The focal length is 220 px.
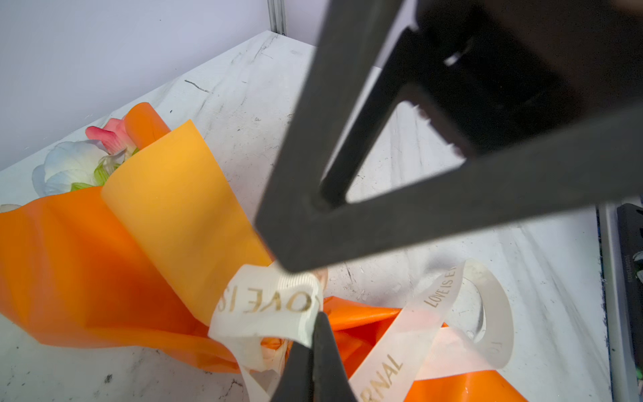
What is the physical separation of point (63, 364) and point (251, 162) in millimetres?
261

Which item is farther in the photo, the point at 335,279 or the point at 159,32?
the point at 159,32

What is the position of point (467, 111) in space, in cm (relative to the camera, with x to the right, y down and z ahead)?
(5.4, -2.9, 8.0)

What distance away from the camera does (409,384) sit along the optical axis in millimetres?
132

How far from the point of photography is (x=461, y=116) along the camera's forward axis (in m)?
0.08

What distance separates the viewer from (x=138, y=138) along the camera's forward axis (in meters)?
0.22

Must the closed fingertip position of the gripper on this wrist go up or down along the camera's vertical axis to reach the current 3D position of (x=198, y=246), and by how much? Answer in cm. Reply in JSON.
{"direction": "up", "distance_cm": 2.0}

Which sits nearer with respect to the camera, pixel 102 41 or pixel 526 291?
pixel 526 291

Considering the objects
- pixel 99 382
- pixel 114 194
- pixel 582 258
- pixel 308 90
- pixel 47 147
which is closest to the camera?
pixel 308 90

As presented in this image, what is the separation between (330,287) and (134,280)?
17.2cm

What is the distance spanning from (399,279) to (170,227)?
217mm

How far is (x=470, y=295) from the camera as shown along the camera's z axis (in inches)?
9.17

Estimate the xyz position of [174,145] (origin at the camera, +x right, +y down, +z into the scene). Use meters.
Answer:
(-0.093, -0.032, 0.149)

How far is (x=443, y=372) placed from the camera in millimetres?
150

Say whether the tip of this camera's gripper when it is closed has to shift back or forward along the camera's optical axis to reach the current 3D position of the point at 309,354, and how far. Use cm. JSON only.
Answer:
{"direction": "back", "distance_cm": 2.2}

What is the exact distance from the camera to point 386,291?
0.769 feet

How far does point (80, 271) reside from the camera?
0.17m

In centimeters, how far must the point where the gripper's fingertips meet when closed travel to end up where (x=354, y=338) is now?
10.1

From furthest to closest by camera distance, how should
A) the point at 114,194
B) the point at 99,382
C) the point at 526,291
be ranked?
the point at 526,291 > the point at 99,382 > the point at 114,194

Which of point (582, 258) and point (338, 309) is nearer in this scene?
point (338, 309)

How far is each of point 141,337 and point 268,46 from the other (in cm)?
58.1

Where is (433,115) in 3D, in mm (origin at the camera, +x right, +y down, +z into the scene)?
(45, -29, 86)

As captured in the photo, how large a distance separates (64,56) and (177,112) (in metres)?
0.16

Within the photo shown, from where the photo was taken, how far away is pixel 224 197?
0.505 feet

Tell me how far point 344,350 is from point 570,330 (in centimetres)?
22.7

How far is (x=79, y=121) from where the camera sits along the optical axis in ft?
1.24

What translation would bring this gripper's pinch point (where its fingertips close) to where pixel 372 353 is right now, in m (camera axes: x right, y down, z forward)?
(0.035, 0.039, 0.046)
